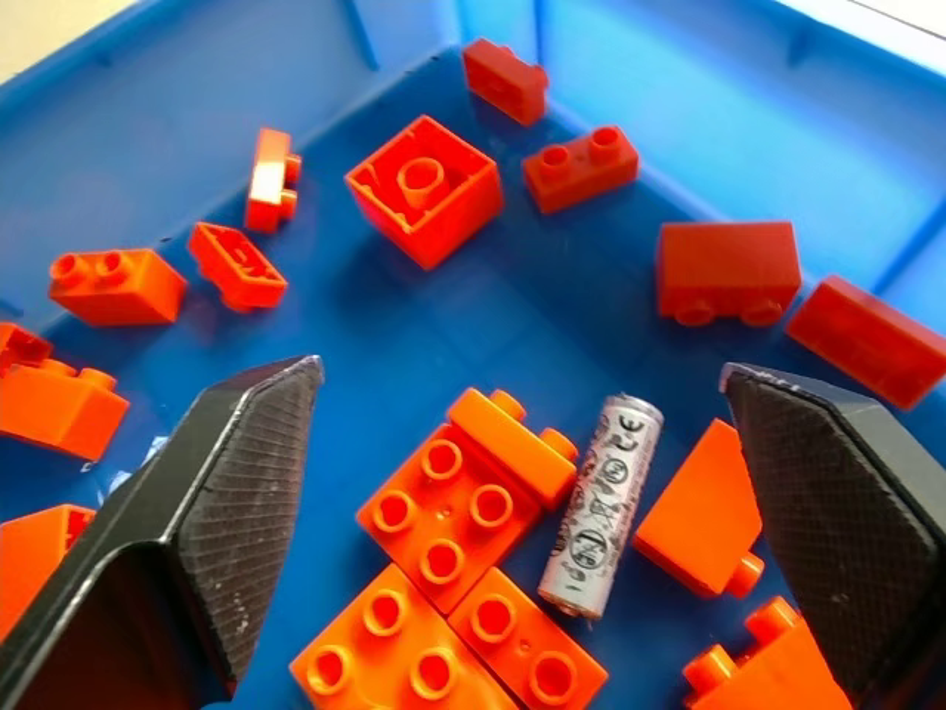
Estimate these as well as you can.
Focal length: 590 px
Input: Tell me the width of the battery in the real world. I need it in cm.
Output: About 1.3 cm
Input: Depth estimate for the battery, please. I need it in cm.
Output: About 12.4 cm
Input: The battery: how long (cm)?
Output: About 4.8 cm
